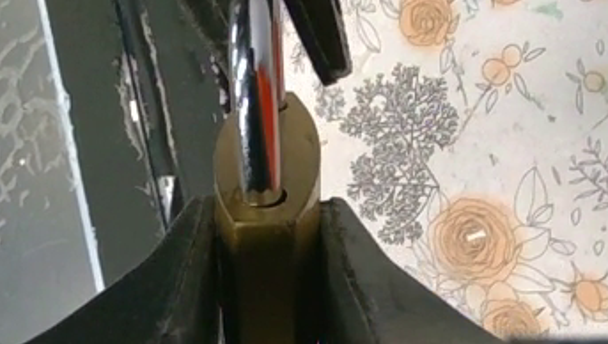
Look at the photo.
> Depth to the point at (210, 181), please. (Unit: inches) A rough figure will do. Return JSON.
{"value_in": 17}
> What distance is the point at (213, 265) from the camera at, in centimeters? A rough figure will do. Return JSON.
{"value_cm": 10}
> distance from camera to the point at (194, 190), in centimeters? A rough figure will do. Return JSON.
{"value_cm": 44}
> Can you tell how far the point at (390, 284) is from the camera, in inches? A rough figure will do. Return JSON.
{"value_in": 4}
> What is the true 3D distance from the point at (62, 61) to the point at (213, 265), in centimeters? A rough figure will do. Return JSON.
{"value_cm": 41}
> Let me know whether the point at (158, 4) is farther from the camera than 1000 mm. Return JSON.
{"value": false}
